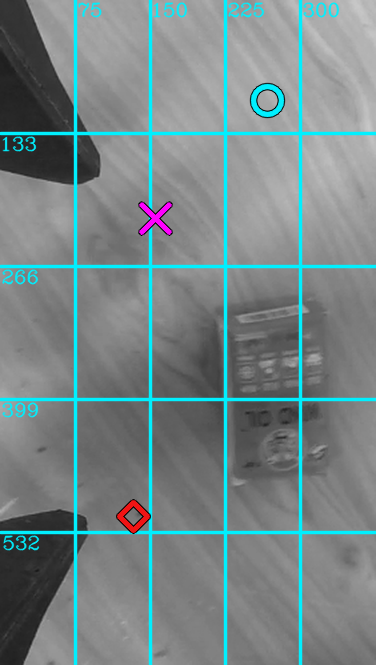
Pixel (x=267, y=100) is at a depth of 191 millimeters.
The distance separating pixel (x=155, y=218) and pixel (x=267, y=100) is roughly 53 millimeters.
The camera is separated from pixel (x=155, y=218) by 196 millimeters.
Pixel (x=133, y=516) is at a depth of 220 millimeters.
